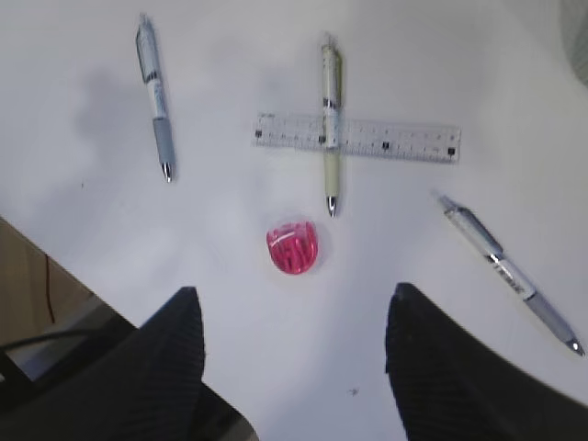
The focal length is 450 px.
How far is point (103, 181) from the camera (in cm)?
39.7
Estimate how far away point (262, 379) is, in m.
0.37
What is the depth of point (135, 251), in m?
0.39
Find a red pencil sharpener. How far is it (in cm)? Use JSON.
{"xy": [292, 243], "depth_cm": 34.7}
